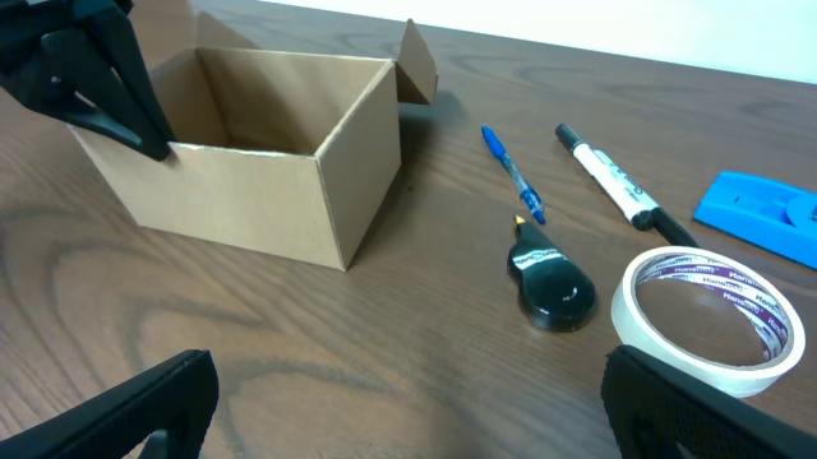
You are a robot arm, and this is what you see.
(1) Looking at this photo, what's the depth of the box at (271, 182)? [centimetres]
Solution: The box lies at roughly 25.5 cm from the camera.
(2) The blue pen — how far ahead of the fingertips along the approach axis? [centimetres]
Solution: The remaining forward travel before the fingers are even with the blue pen is 24.1 cm.
(3) Does the end effector need a leftward or rightward shift to align with the tape roll?
Solution: The tape roll lies to the gripper's right.
